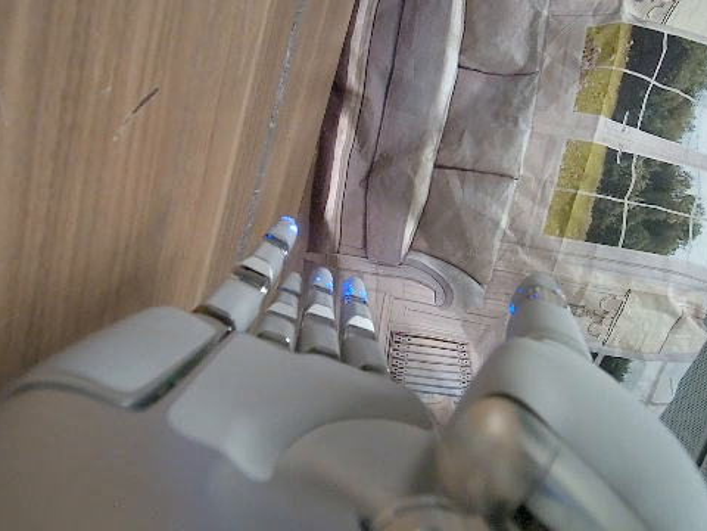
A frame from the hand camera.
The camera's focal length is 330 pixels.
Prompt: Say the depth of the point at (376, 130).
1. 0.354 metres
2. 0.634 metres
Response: 2. 0.634 metres

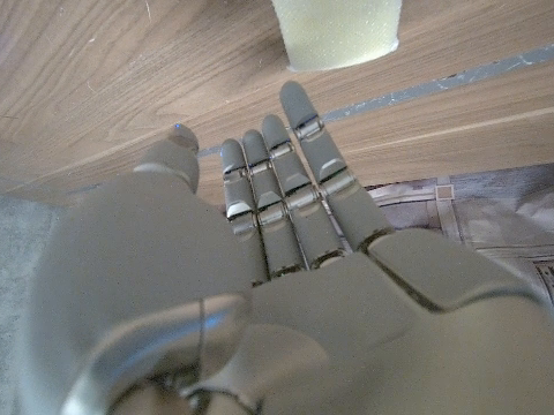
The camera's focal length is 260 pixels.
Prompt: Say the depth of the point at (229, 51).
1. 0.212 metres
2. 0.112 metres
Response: 1. 0.212 metres

